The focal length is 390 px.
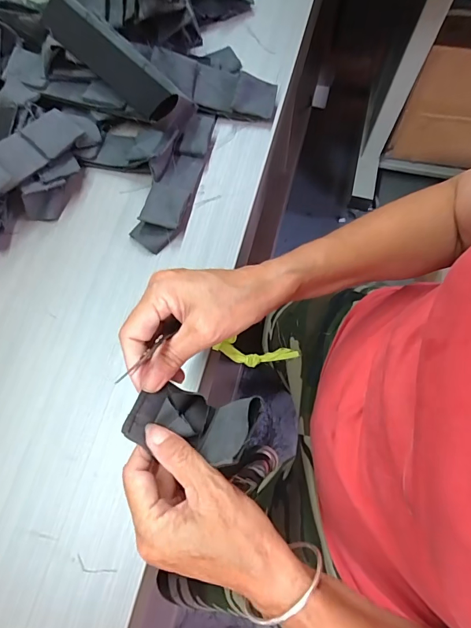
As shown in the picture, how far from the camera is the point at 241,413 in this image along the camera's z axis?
9.64 inches

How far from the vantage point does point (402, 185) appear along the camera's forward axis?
46.57 inches

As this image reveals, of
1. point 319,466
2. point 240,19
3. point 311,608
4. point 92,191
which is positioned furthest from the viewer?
point 240,19

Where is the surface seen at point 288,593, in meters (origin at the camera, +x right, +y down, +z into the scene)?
(0.030, 0.158, 0.226)

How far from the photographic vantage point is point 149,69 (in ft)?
1.37

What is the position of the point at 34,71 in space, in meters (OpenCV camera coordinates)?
(-0.235, -0.284, 0.447)

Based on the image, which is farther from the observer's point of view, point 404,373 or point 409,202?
point 409,202

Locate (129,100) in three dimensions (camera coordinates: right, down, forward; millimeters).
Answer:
(-123, -245, 441)

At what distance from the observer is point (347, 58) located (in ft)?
3.89

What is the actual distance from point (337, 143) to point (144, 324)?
4.051 feet

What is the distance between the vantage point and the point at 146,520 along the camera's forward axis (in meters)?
0.23

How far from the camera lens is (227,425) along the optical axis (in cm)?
25.3

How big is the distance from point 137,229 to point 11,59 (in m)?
0.25

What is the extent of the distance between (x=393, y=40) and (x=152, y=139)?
0.97m

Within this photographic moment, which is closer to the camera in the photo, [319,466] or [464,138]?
[319,466]

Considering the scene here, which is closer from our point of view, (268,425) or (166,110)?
(166,110)

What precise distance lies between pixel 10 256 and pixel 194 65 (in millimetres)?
306

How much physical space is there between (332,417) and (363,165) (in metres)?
0.99

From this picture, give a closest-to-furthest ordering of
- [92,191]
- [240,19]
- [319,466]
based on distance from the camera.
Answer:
[319,466], [92,191], [240,19]

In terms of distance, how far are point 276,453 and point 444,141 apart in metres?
0.97

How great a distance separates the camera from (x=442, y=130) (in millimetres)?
1027

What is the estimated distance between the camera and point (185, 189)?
43.5 centimetres

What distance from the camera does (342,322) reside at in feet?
1.55
